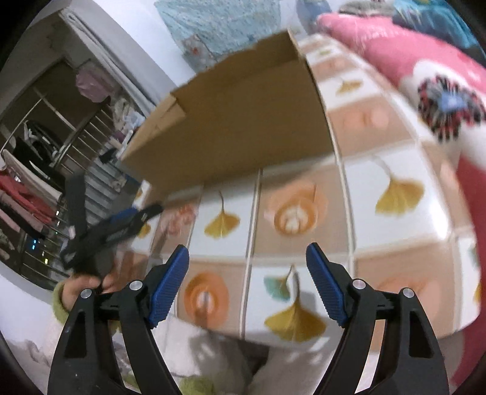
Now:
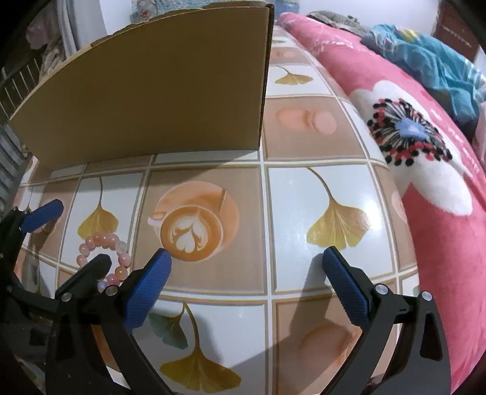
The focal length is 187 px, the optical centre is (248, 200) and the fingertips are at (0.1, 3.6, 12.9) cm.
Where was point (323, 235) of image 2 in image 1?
[388, 206]
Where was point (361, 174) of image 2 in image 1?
[413, 154]
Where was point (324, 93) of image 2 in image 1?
[374, 93]
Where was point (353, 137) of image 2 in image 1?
[402, 125]
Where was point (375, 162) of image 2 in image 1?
[425, 142]
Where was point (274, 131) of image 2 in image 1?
[343, 136]
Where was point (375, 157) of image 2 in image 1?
[426, 137]
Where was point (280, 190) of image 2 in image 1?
[354, 178]
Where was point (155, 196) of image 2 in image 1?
[267, 198]
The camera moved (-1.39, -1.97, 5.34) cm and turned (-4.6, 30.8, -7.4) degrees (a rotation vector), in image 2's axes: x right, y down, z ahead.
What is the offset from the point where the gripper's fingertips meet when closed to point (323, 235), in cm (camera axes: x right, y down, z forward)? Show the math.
Same point in image 1: (388, 206)
Lens distortion: too large to triangulate
Estimated depth ≈ 11.5 cm
Right of the camera ≈ 5.0 cm
Down from the camera ≈ 2.4 cm
Offset = (right, down, depth) − fingertips = (5.0, 2.4, 11.5) − (0.1, 3.6, 12.9) = (4.9, -1.2, -1.4) cm
Is that point where the fingertips would close? maybe
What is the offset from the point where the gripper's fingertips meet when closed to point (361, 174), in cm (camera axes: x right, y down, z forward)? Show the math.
Same point in image 1: (413, 154)
Lens distortion: too large to triangulate
Estimated depth ≈ 13.1 cm
Right of the camera ≈ 9.1 cm
Down from the camera ≈ -2.1 cm
Offset = (right, down, depth) − fingertips = (9.1, -2.1, 13.1) − (0.1, 3.6, 12.9) = (9.0, -5.7, 0.2) cm
Is that point where the fingertips would close? no
